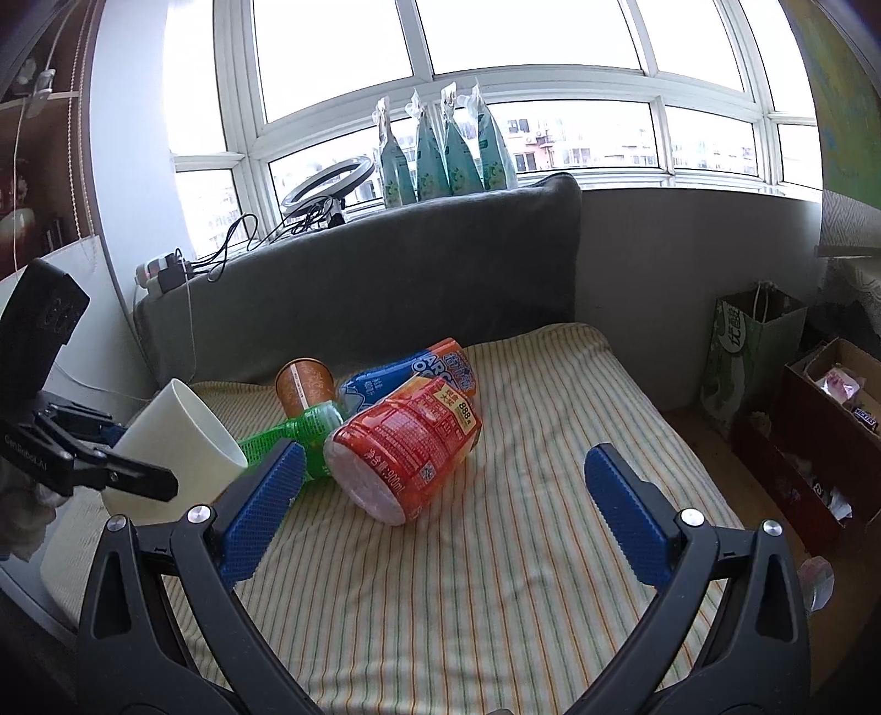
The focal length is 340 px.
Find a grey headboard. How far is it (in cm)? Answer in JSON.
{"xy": [386, 281], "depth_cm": 46.0}
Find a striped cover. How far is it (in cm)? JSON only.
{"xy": [496, 578], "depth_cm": 17.8}
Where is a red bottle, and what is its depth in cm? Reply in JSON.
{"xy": [408, 446], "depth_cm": 20.9}
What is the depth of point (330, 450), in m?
0.22
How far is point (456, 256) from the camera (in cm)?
44.4
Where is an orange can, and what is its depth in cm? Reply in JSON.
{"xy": [304, 385], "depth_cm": 33.7}
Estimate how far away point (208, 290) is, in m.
0.46
